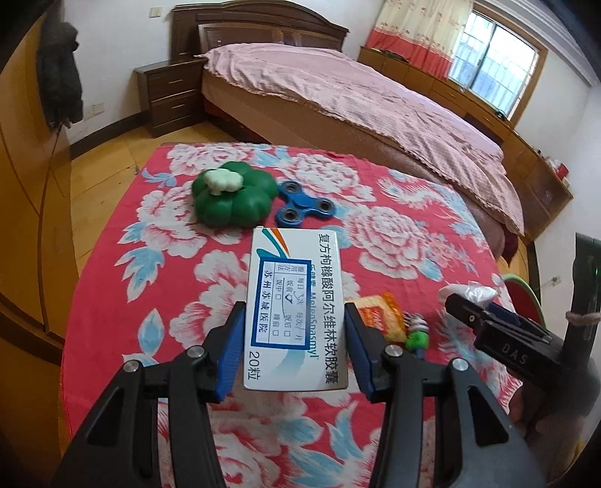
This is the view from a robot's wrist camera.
The range from the camera to the spot at 378,339 is eighty-five millimetres.
The range from the camera to the spot at 197,282 is one hundred eighty-three millimetres.
The range from the camera to the spot at 109,223 is one hundred ninety-six millimetres.
The range from the camera to the spot at 257,339 is one hundred millimetres.
The range from the camera to the spot at 340,290 is one hundred sixteen millimetres.
The range from the camera to the spot at 205,101 is one thousand two hundred sixty-five millimetres.
The depth of the spot at 138,86 is one thousand thirty-five millimetres.
The direct distance between the spot at 205,101 and the spot at 109,223 works out to one thousand five hundred ten millimetres.
